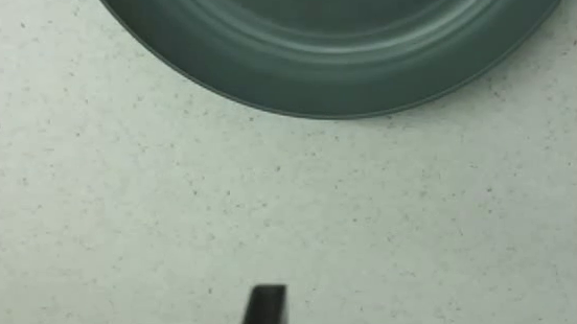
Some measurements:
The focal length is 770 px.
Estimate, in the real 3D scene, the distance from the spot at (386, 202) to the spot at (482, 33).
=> about 12 cm
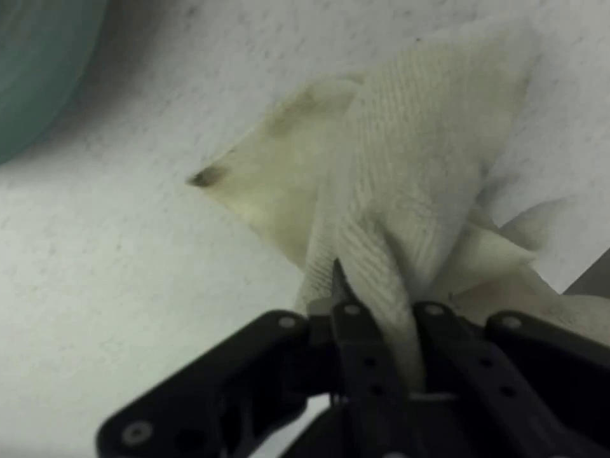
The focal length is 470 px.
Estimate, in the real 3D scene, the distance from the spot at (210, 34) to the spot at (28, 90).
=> about 8 cm
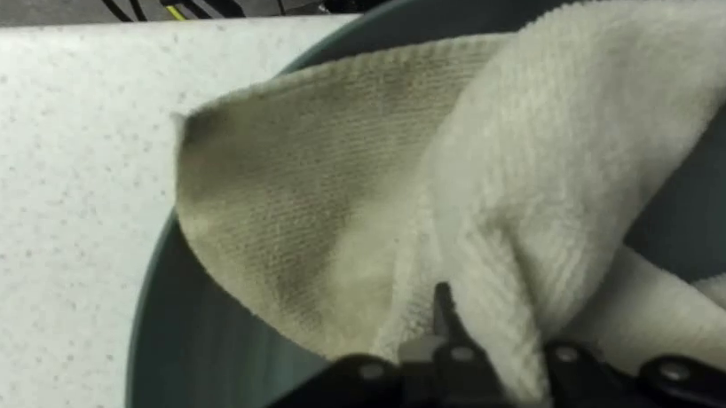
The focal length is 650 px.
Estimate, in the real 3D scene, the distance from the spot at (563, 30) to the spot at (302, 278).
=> about 10 cm
